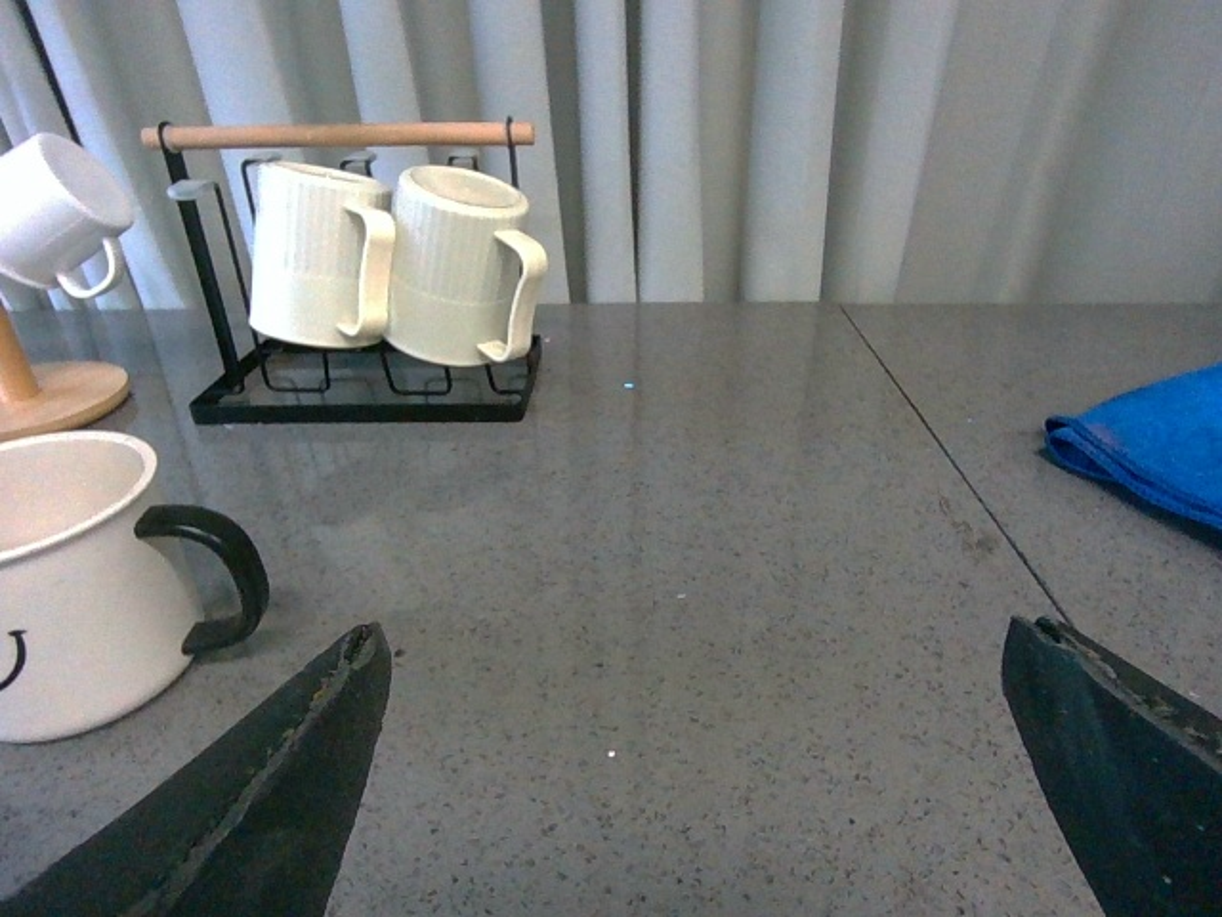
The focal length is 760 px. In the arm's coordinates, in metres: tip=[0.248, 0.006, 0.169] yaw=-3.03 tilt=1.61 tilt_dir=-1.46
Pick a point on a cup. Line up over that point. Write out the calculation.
Cup: pixel (104, 621)
Going straight down, the gripper lands: below the image
Offset right in the image ~ -0.192 m
Offset up in the image ~ 0.133 m
Image right, in the arm's axes = (cos(yaw), sin(yaw)) = (cos(-3.03), sin(-3.03)) = (-0.994, -0.111)
Image up, in the arm's axes = (-sin(yaw), cos(yaw)) = (0.111, -0.994)
Move = offset right * image right + offset up * image up = -0.192 * (-0.994, -0.111) + 0.133 * (0.111, -0.994) = (0.206, -0.111) m
Goal = tip + move = (0.248, 0.006) + (0.206, -0.111) = (0.454, -0.105) m
Length of the move = sqrt(0.206**2 + (-0.111)**2) = 0.234 m
Lined up to begin with (within 0.02 m)? 0.234 >= 0.02, so no
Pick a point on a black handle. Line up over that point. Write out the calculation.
Black handle: pixel (193, 524)
Going straight down, the gripper lands: below the image
Offset right in the image ~ -0.165 m
Offset up in the image ~ 0.157 m
Image right, in the arm's axes = (cos(yaw), sin(yaw)) = (cos(-3.03), sin(-3.03)) = (-0.994, -0.111)
Image up, in the arm's axes = (-sin(yaw), cos(yaw)) = (0.111, -0.994)
Move = offset right * image right + offset up * image up = -0.165 * (-0.994, -0.111) + 0.157 * (0.111, -0.994) = (0.181, -0.138) m
Goal = tip + move = (0.248, 0.006) + (0.181, -0.138) = (0.429, -0.132) m
Length of the move = sqrt(0.181**2 + (-0.138)**2) = 0.228 m
Lined up to begin with (within 0.02 m)? 0.228 >= 0.02, so no
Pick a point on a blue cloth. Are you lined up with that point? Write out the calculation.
Blue cloth: pixel (1152, 440)
Going straight down, the gripper lands: below the image
Offset right in the image ~ 0.295 m
Offset up in the image ~ 0.311 m
Image right, in the arm's axes = (cos(yaw), sin(yaw)) = (cos(-3.03), sin(-3.03)) = (-0.994, -0.111)
Image up, in the arm's axes = (-sin(yaw), cos(yaw)) = (0.111, -0.994)
Move = offset right * image right + offset up * image up = 0.295 * (-0.994, -0.111) + 0.311 * (0.111, -0.994) = (-0.259, -0.342) m
Goal = tip + move = (0.248, 0.006) + (-0.259, -0.342) = (-0.011, -0.336) m
Length of the move = sqrt((-0.259)**2 + (-0.342)**2) = 0.429 m
Lined up (within 0.02 m)? 0.429 >= 0.02, so no
